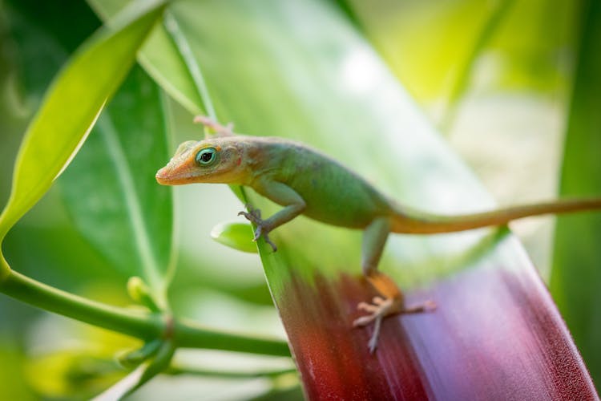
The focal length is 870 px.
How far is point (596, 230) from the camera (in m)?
0.213
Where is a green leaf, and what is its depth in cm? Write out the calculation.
Position in the image: (126, 184)
Edge pixels: (127, 275), (132, 71)
Size in pixels = sqrt((132 - 127)^2 + (275 - 71)^2) = 204 px
Real size: about 4.8 cm
Distance = focal length * real size / size in pixels = 870 * 4.8 / 204 = 20.5 cm
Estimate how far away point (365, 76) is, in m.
0.217
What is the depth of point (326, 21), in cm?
22.8
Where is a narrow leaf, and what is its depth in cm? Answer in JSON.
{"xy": [235, 236], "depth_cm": 16.0}
